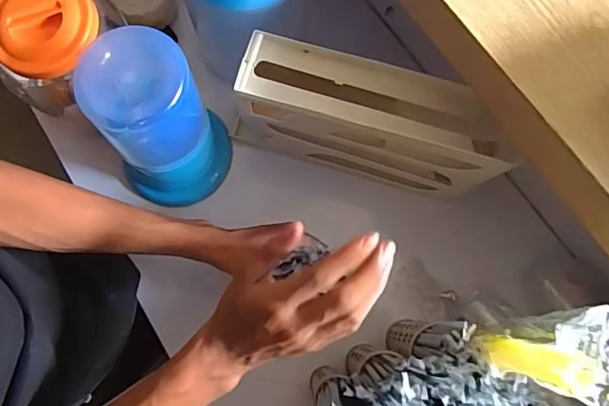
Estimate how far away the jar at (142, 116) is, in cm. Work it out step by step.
Opposite edges: (102, 33), (208, 197)
True size ~ 22.3 cm
Apparent size = sqrt((208 - 102)**2 + (197 - 33)**2) = 195 px
Focal length ~ 490 px
Depth = focal length * true size / apparent size = 490 * 22.3 / 195 = 56.0 cm
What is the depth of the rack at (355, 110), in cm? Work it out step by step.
Opposite edges: (234, 83), (515, 164)
True size ~ 34.5 cm
Apparent size = sqrt((515 - 234)**2 + (164 - 83)**2) = 292 px
Depth = focal length * true size / apparent size = 490 * 34.5 / 292 = 57.9 cm
